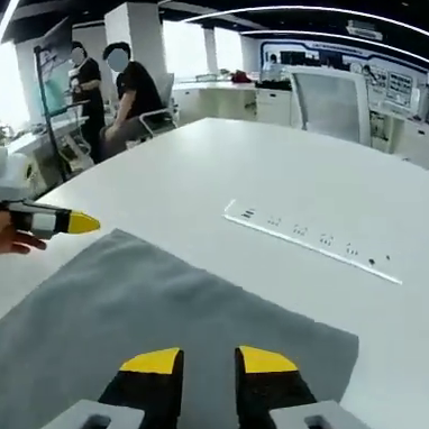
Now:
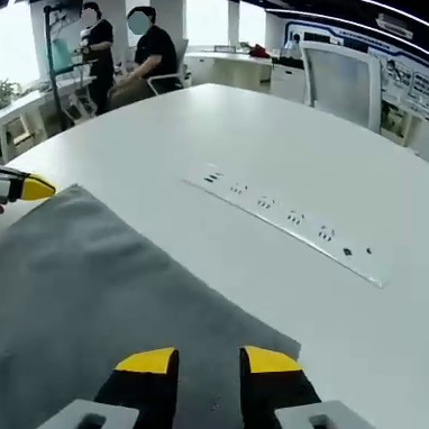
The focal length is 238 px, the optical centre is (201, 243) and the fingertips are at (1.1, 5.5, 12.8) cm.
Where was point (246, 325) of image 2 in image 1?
[311, 331]
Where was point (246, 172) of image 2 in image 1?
[270, 203]
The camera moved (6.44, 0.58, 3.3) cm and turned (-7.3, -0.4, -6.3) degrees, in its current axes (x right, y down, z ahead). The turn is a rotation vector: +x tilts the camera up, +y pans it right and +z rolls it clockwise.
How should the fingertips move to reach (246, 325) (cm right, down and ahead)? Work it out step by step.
Same point in image 1: (311, 331)
Lens distortion: too large to triangulate
Depth ≈ 17.8 cm
Right of the camera ≈ 3.5 cm
Down from the camera ≈ 6.5 cm
Offset = (right, down, depth) − fingertips = (3.5, 6.5, 17.8) − (1.1, 5.5, 12.8) = (2.4, 1.0, 5.0) cm
Would the fingertips close on that exact spot? no
